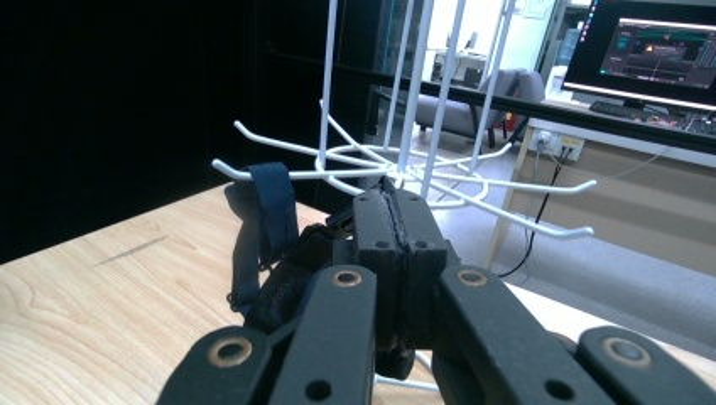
> Tell me if the spot at pixel x=522, y=36 is beyond 8.1 m from the camera.
A) No
B) Yes
A) No
> Tell me if the dark strap seen at x=269, y=240 is beyond 0.08 m from the camera.
A) No
B) Yes
B) Yes
> Tell me if the spot at pixel x=497, y=140 is beyond 6.1 m from the camera.
A) No
B) Yes
A) No
